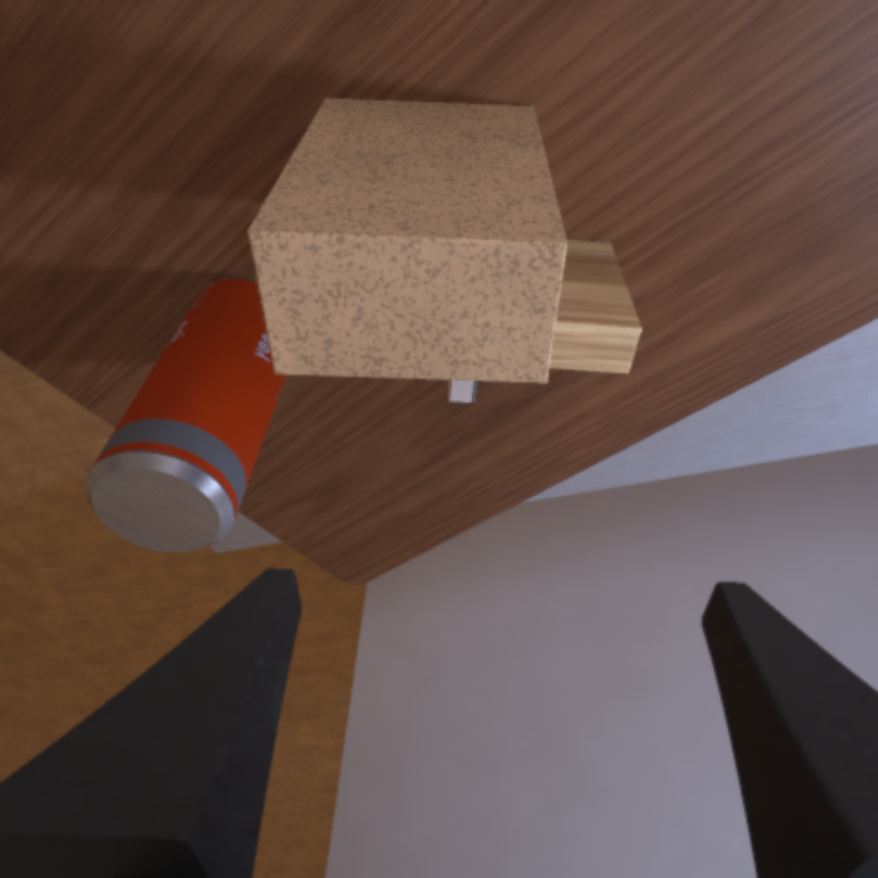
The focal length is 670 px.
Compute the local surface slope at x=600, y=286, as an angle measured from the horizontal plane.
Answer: 90°
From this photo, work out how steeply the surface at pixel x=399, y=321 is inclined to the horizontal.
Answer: 0°
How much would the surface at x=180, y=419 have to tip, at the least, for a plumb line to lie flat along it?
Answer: 0°
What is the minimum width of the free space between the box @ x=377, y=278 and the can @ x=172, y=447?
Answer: 5.3 centimetres
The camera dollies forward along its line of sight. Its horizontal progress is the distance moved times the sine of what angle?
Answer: 41°
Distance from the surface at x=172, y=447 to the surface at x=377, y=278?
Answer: 10.3 centimetres
